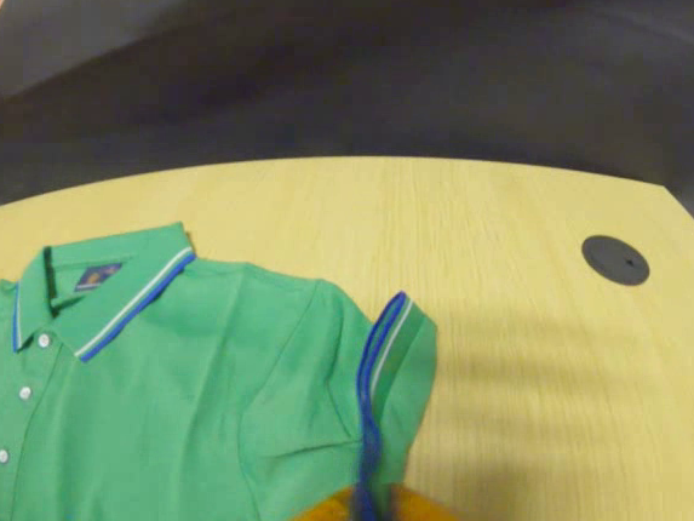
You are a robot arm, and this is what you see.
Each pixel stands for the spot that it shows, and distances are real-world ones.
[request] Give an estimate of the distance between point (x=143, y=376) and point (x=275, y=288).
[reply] Around 0.089 m, point to point.
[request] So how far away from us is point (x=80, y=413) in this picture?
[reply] Its depth is about 0.145 m.
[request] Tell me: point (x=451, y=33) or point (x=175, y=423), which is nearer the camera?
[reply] The nearer one is point (x=175, y=423).
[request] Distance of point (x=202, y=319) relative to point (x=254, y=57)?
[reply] Straight line: 0.284 m.
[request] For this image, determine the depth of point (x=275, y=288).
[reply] Roughly 0.210 m from the viewpoint.
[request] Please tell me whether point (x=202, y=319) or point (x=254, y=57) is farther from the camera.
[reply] Point (x=254, y=57) is further.
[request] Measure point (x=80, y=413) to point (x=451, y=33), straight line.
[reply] About 0.397 m apart.
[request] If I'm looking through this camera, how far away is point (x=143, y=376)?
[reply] I'd say 0.168 m.
